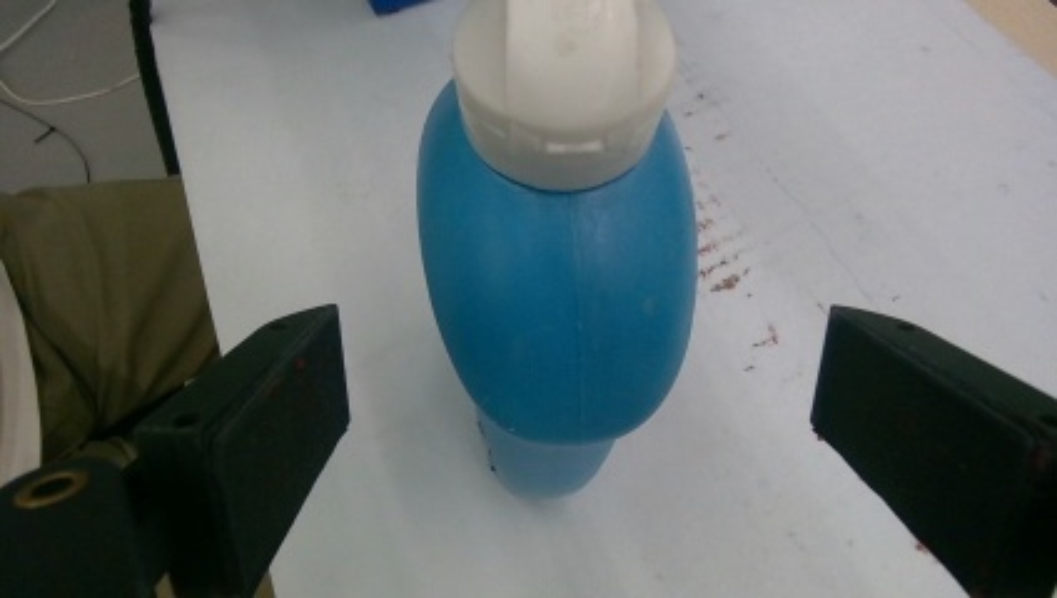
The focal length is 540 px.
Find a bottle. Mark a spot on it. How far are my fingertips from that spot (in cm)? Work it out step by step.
Where the fingertips would meet: pixel (570, 330), depth ≈ 11.2 cm
Bottle: pixel (562, 287), depth ≈ 8.7 cm
Forward = object depth - fingertip depth = 8.7 - 11.2 = -2.5 cm
Right of the fingertips ≈ -0.3 cm
Down from the fingertips ≈ -0.8 cm
Distance = √(forward² + right² + down²) = √((-2.5)² + (-0.3)² + (-0.8)²) = 2.6 cm
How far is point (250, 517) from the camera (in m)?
0.066
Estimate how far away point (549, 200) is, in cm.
8.4
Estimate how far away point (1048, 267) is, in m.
0.277
